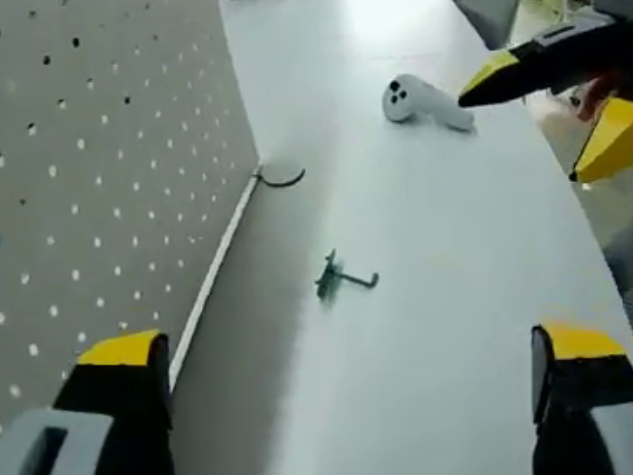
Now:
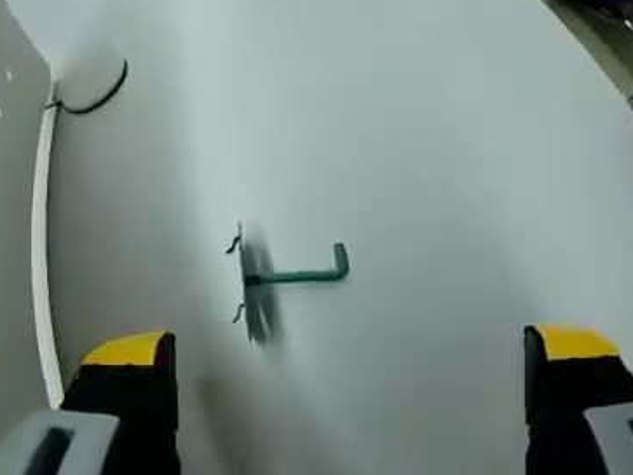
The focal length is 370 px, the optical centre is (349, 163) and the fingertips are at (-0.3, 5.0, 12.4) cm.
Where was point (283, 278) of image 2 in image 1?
[344, 276]
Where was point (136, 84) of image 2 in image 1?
[307, 183]
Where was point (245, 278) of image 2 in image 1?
[326, 269]
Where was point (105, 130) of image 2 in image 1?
[283, 201]
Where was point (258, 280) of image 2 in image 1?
[332, 273]
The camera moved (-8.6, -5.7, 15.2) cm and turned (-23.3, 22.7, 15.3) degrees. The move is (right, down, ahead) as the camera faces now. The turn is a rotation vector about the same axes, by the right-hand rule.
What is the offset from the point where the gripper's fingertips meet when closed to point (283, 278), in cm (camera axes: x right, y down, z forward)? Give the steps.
Match in image 1: (344, 276)
Lens distortion: small
With the camera's turn undone = (344, 276) rotated by (23.3, -22.7, -15.3) degrees = (203, 142)
Shift in y = 142 - 278 = -136 px
Pixels from centre = 142 - 163 = -21 px
Depth = (focal length * move down - pixels from centre * move ahead) / shift = (370 * (-5.7) - (-21) * 15.2) / (-136) = (-2109 - (-319.2)) / (-136) = -1789.8 / (-136) = 13.2 cm
Right of the camera: about -2.5 cm
Down from the camera: about 4.3 cm
From the fingertips = (right, down, depth) - fingertips = (-2.5, 4.3, 13.2) - (-0.3, 5.0, 12.4) = (-2.2, -0.7, 0.8) cm
Between the fingers? maybe
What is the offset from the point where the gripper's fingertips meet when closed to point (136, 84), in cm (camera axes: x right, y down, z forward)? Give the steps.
Match in image 1: (307, 183)
Lens distortion: too large to triangulate
Estimated depth: about 18.9 cm
Right of the camera: about -12.5 cm
Down from the camera: about -4.6 cm
From the fingertips = (right, down, depth) - fingertips = (-12.5, -4.6, 18.9) - (-0.3, 5.0, 12.4) = (-12.2, -9.6, 6.5) cm
Between the fingers? no
